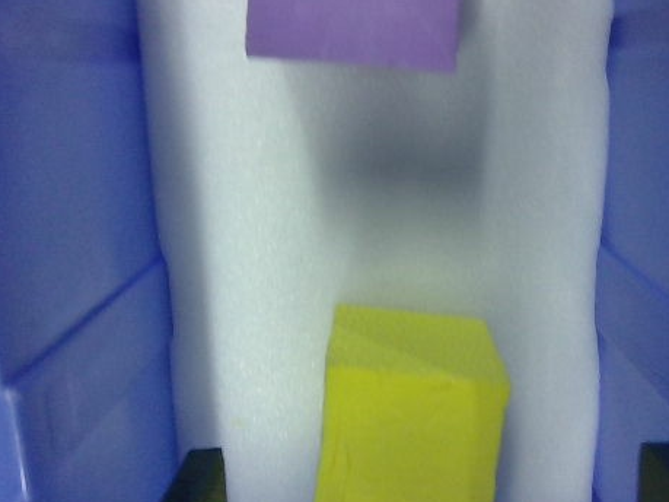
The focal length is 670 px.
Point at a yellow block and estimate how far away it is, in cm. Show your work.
Pixel: (417, 383)
Endpoints: (324, 427), (499, 446)
Size in pixels = sqrt((499 - 324)^2 + (446 - 427)^2) = 176 px
True size ≈ 5.5 cm
Distance from the camera = focal length * true size / size in pixels = 670 * 5.5 / 176 = 20.9 cm
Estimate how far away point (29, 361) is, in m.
0.173
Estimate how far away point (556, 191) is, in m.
0.263
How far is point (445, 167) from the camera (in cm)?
26.3
